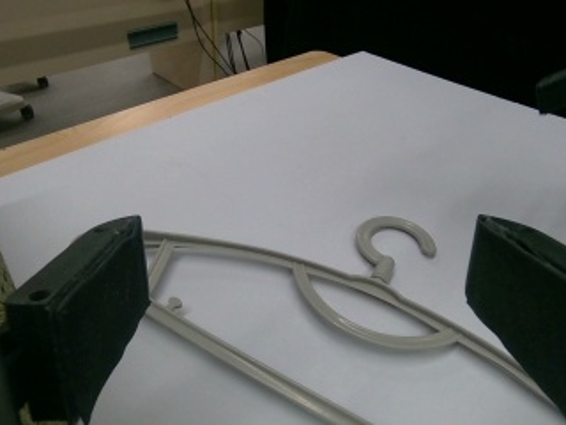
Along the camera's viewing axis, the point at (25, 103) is 1.60 meters out.
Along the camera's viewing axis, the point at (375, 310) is 0.27 meters out.
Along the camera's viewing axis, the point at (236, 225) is 0.33 meters out.
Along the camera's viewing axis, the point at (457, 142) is 0.46 meters out.
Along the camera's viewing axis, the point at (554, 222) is 0.36 meters out.
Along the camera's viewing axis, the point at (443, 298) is 0.29 meters out.
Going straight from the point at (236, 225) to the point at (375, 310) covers 0.14 meters.
